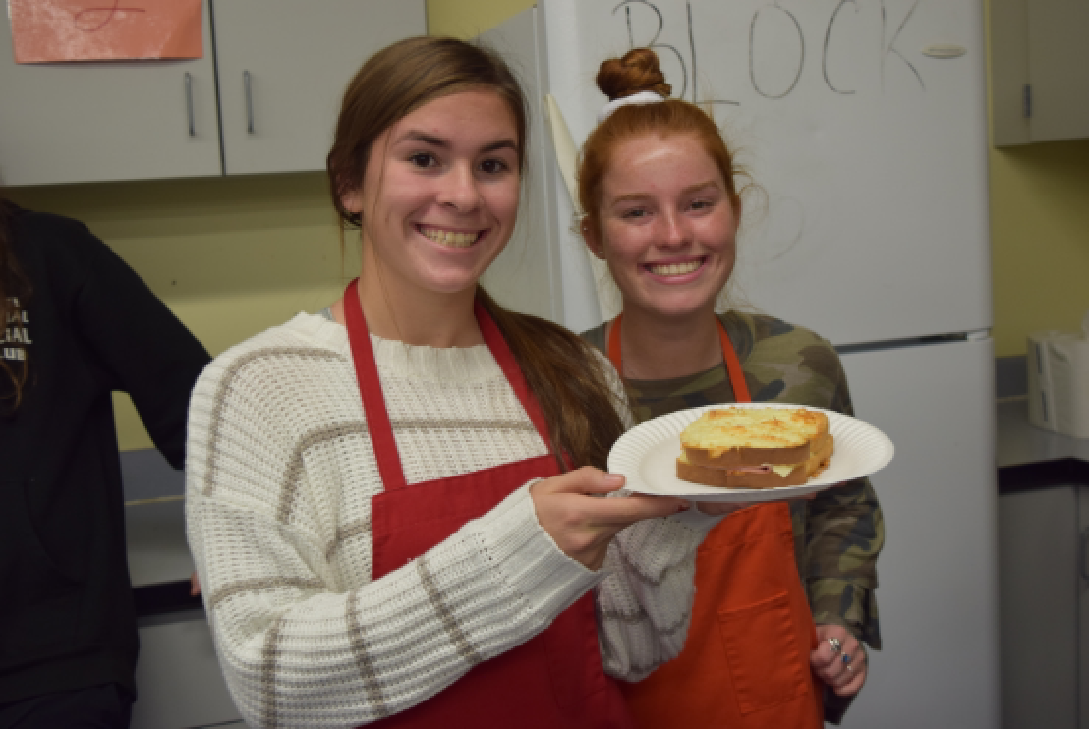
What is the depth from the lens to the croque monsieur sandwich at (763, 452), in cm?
80.6
